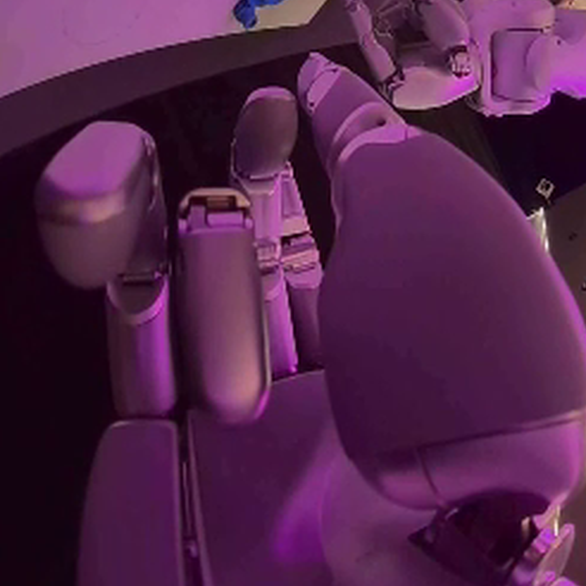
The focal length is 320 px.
1. Work out how far the point at (120,79) is from the camera's viewpoint.
249 mm
2. Of the point at (225,55) and the point at (172,70), is the latter farther from the camera?
no
3. Tell me how far it is between the point at (225,55) and the point at (534,163).
3357 mm
4. Does the point at (534,163) fall at a range of less than 5500 mm from the camera?
yes
5. Let me know the depth of the point at (556,237).
2276 mm
6. dist the point at (172,70) to the point at (110,67)?
85 mm
